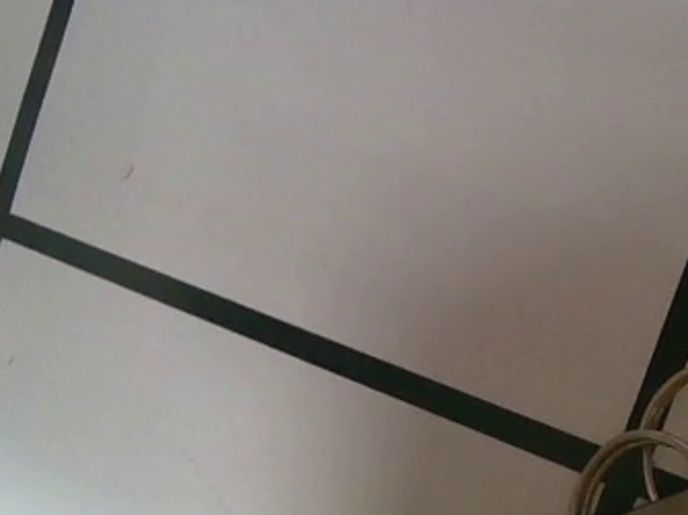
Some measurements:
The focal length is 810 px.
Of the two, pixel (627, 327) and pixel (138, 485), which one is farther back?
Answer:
Pixel (138, 485).
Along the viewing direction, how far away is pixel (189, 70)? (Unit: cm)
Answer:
Around 12.0 centimeters.
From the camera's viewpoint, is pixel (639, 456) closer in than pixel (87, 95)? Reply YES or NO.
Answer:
YES.
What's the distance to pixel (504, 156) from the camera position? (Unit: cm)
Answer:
Around 10.1 centimeters.
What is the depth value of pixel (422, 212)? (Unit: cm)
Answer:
Around 10.5 centimeters.
